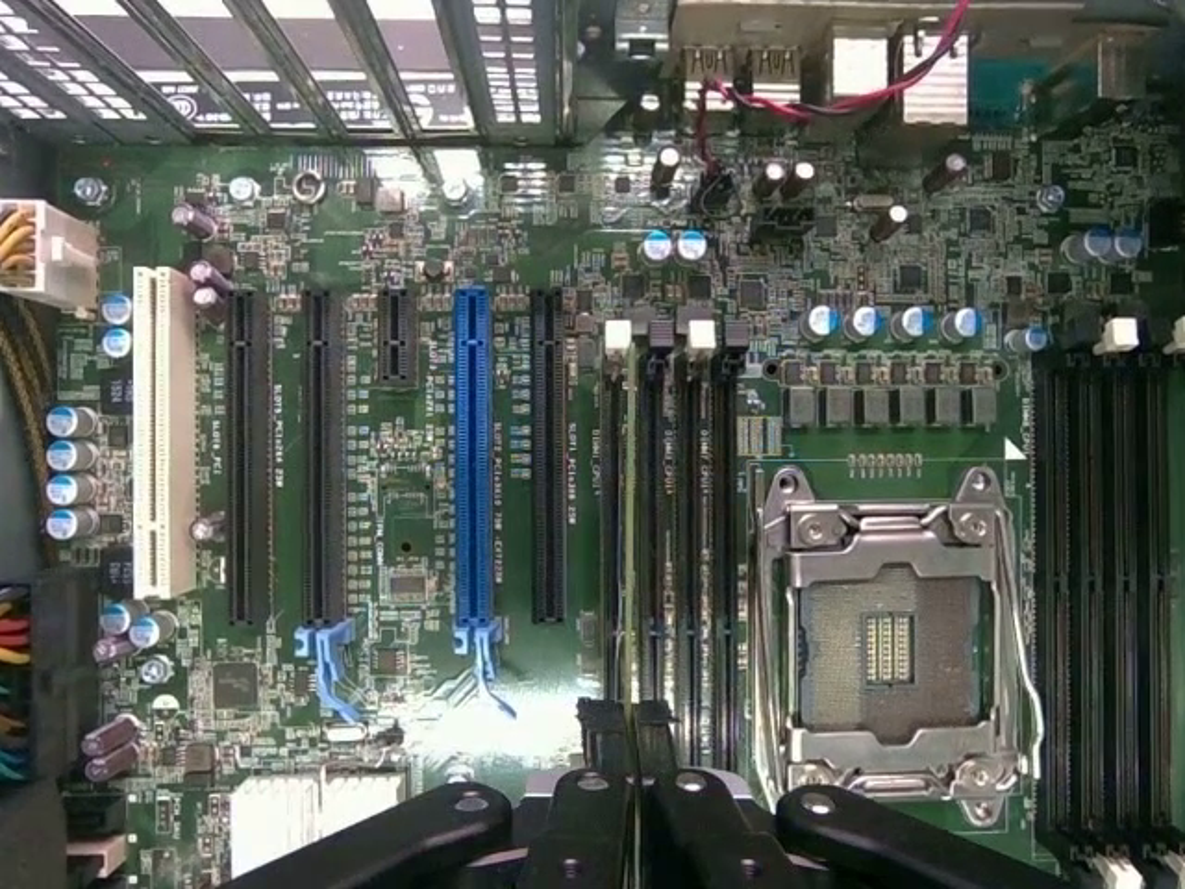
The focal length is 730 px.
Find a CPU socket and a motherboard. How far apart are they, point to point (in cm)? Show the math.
CPU socket: at (895, 693), depth ≈ 20.4 cm
Motherboard: at (619, 417), depth ≈ 20.3 cm
Offset across the image ≈ 11.0 cm
Depth offset = 20.4 - 20.3 = 0.1 cm
Straight-line distance = √(offset across the image² + depth offset²) = √(11.0² + 0.1²) = 11.0 cm
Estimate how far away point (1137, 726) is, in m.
0.207
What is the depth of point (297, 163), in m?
0.202
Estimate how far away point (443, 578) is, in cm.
20.2
